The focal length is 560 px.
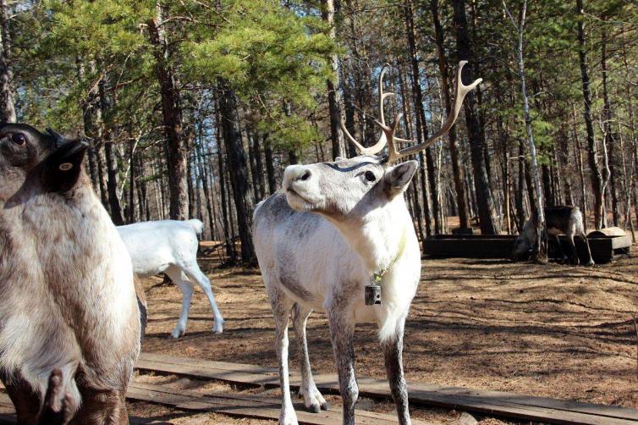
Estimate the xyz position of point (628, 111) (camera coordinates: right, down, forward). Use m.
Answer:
(11.89, -3.89, 21.50)

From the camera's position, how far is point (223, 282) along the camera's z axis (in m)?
12.5

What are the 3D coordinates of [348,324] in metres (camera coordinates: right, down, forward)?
(0.17, 0.65, 3.26)

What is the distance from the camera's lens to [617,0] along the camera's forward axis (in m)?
14.0

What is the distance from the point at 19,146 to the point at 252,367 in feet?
13.4

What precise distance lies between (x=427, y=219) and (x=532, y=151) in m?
7.15

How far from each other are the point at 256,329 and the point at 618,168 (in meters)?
26.4

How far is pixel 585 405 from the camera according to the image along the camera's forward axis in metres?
3.61

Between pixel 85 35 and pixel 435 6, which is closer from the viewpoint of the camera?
pixel 85 35

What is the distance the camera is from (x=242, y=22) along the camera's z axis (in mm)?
9727

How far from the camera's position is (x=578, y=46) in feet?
48.7

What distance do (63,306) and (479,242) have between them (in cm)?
1412

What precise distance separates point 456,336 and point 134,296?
532 centimetres

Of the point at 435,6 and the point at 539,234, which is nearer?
the point at 539,234

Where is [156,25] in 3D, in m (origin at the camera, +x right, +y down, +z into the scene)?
(-2.97, -3.43, 10.27)

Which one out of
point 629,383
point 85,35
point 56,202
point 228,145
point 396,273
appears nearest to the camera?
point 56,202

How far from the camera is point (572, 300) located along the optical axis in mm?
8414

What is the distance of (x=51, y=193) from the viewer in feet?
4.51

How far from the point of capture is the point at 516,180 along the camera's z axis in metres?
36.2

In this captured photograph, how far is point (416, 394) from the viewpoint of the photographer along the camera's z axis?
13.5ft

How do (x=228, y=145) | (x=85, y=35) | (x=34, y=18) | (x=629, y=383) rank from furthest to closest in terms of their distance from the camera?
(x=228, y=145) > (x=34, y=18) > (x=85, y=35) > (x=629, y=383)

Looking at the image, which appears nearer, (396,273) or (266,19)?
(396,273)

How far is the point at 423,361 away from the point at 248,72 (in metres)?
6.50
